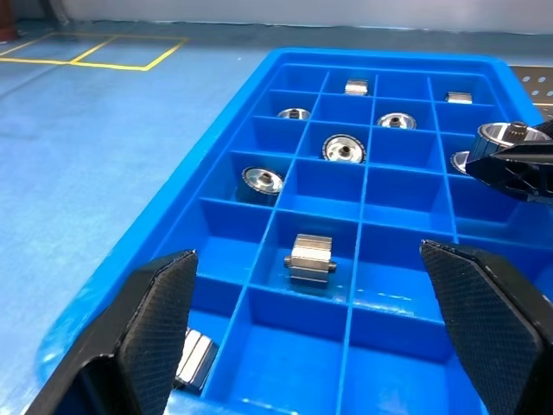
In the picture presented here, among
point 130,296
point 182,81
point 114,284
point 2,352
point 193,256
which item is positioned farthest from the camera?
point 182,81

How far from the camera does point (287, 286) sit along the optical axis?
203 mm

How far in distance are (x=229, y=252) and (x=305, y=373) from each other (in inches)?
3.61

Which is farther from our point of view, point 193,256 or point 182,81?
point 182,81

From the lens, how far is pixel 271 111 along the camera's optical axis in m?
0.337

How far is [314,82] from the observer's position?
35.9cm

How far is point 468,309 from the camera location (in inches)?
3.14

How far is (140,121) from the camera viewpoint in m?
0.388

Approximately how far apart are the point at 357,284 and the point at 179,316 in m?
0.138

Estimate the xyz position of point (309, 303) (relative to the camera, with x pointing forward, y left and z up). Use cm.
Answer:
(16.6, -1.5, -4.6)

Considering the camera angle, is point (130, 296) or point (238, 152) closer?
point (130, 296)

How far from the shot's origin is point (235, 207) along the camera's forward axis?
216mm

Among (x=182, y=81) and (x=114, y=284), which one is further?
(x=182, y=81)

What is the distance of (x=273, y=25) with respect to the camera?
638 millimetres

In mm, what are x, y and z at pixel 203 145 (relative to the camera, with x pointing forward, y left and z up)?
(233, 51, 43)

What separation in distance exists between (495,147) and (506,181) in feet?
0.090

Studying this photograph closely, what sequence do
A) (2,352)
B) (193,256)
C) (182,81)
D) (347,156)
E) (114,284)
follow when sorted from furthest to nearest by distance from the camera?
(182,81) > (347,156) > (2,352) > (114,284) > (193,256)

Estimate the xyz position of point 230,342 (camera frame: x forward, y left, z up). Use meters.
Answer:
(0.156, 0.022, -0.061)

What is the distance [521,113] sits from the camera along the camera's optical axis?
0.803 feet

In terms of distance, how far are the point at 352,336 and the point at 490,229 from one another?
0.130 m

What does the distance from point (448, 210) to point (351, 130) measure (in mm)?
107

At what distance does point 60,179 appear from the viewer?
31.2cm

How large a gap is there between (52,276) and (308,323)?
178 millimetres
